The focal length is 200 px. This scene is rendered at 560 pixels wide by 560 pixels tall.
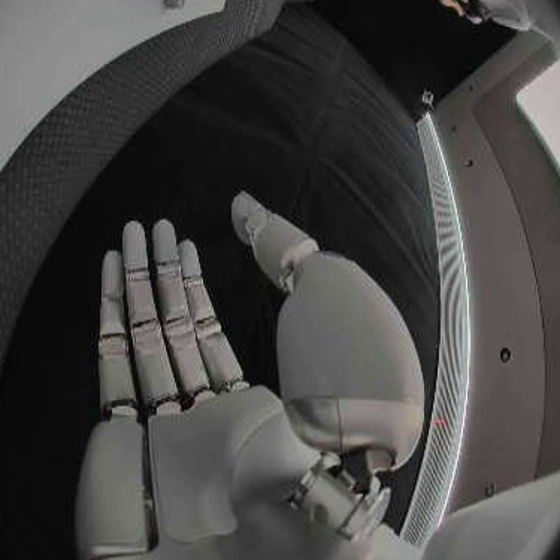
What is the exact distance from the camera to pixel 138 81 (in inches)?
6.28

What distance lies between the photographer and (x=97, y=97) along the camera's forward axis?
0.114 m

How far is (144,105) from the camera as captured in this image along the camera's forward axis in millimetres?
200

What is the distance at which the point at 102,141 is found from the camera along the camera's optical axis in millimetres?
158

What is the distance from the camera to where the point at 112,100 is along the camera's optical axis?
138mm

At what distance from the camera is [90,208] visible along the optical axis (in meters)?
0.179

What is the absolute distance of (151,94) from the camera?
0.202m

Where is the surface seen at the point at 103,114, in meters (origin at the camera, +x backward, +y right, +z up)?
(-0.136, -0.195, 0.154)

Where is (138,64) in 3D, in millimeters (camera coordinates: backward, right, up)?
(-142, -161, 210)

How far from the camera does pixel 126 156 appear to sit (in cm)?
21.2

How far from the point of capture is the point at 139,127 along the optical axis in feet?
0.733

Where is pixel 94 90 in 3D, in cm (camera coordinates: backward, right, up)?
(-10.5, -17.9, 15.5)
